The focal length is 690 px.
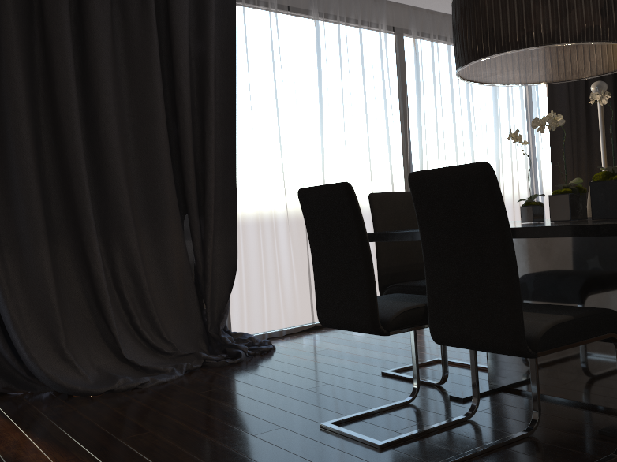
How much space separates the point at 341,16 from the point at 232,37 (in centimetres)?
122

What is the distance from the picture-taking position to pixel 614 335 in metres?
2.10

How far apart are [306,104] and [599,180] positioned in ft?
10.6

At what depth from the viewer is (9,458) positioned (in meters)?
2.89

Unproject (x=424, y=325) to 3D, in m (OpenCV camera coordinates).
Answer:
(0.44, 0.36, 2.61)

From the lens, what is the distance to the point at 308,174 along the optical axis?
17.8 feet

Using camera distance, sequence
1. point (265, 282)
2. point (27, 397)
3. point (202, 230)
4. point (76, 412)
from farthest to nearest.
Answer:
point (265, 282) > point (202, 230) > point (27, 397) > point (76, 412)

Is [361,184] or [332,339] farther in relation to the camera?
[361,184]

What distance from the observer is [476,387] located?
2.74 metres

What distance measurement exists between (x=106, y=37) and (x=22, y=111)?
68cm

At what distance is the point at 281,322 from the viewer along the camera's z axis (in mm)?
5177

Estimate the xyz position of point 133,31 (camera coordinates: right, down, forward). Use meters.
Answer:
(-1.05, -1.22, 4.44)

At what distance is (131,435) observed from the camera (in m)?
3.02

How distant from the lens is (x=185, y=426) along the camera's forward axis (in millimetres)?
3080

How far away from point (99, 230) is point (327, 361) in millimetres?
1546

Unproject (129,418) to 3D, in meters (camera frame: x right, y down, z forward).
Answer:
(-0.79, 0.84, 3.31)

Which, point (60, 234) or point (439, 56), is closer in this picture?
point (60, 234)

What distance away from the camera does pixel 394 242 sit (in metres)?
3.68

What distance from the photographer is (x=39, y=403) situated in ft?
12.5

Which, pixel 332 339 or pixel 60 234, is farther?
pixel 332 339

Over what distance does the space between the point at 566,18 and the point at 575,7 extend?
55 millimetres

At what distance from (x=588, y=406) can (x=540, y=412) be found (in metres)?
0.38

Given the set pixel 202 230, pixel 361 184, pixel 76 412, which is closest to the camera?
pixel 76 412
